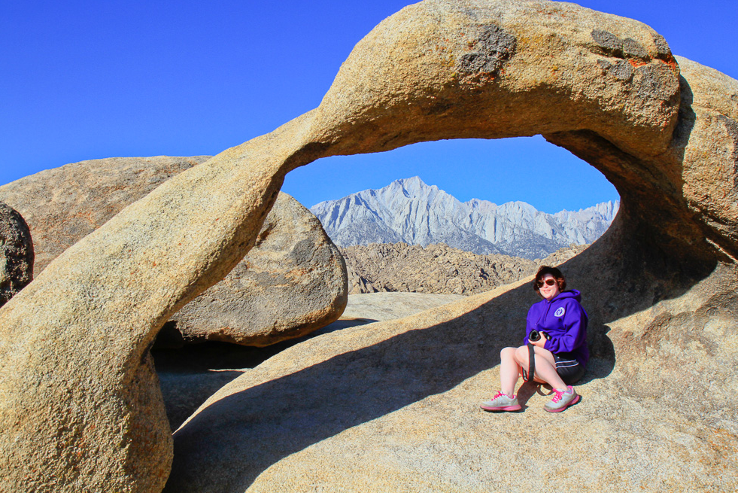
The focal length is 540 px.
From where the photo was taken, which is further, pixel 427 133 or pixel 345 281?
pixel 345 281

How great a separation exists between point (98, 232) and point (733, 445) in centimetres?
347

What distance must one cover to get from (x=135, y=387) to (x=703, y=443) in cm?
288

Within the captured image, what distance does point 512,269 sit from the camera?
47.4ft

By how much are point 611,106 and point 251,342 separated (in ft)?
12.3

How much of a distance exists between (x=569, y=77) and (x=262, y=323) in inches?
137

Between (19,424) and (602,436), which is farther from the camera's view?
(602,436)

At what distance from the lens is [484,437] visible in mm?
2978

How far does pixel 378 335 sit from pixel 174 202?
7.40ft

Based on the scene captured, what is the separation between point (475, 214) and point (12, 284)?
67668 millimetres

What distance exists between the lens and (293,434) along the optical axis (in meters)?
3.15

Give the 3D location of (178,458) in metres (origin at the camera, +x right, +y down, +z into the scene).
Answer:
(-1.06, 1.18, 3.03)

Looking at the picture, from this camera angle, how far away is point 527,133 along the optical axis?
3222mm

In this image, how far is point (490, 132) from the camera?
10.5ft

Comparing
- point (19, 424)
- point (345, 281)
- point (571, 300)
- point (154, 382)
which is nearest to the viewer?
point (19, 424)

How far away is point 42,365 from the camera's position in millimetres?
2394

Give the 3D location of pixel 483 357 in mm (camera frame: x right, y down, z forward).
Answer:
(825, 798, 3921)

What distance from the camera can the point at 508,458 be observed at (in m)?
2.78

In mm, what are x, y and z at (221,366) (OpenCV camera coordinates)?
(-1517, 1230, 5618)

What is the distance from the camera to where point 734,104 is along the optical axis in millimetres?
3044

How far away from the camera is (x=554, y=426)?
302 centimetres

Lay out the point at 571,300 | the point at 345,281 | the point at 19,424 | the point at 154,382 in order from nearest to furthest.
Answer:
the point at 19,424 < the point at 154,382 < the point at 571,300 < the point at 345,281

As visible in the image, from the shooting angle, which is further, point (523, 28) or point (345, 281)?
point (345, 281)
